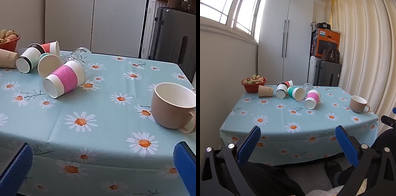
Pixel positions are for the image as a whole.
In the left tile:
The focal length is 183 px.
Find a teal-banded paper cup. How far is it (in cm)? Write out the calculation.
Pixel: (49, 64)
Opposite edges: (37, 71), (57, 55)
Size in pixels = √((57 - 37)² + (71 - 55)²) = 26 px
Actual size ≈ 7.0 cm
Depth = focal length × actual size / size in pixels = 183 × 7.0 / 26 = 49.3 cm
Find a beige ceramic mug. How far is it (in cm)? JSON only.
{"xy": [175, 108], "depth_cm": 32.0}
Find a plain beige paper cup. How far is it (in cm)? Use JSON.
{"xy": [3, 58], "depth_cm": 52.6}
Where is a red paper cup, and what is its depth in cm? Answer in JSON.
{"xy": [50, 47], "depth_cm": 59.0}
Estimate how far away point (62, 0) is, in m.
1.603
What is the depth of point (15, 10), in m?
1.189
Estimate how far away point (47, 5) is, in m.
1.636
